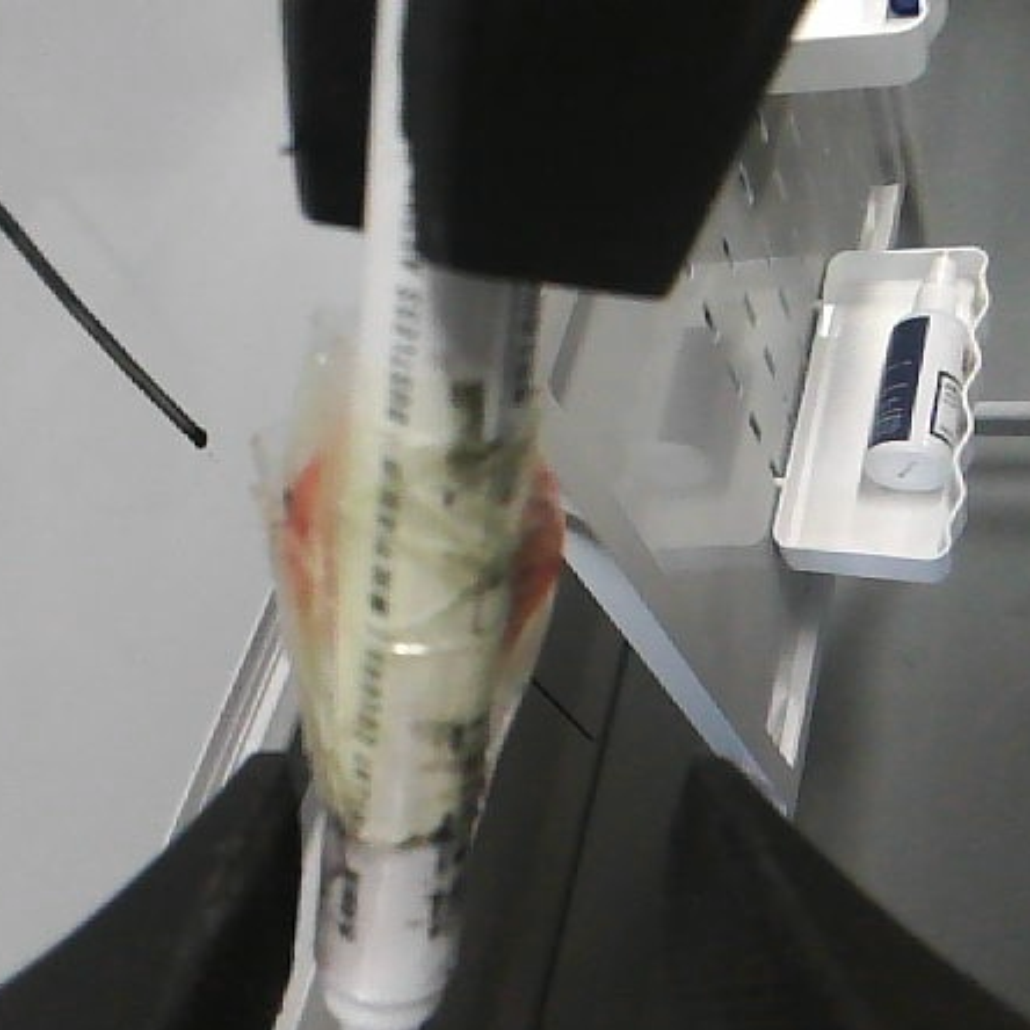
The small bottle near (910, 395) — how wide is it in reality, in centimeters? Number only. 3.7
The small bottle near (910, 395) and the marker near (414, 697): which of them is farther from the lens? small bottle
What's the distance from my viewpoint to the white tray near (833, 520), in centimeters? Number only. 57.9
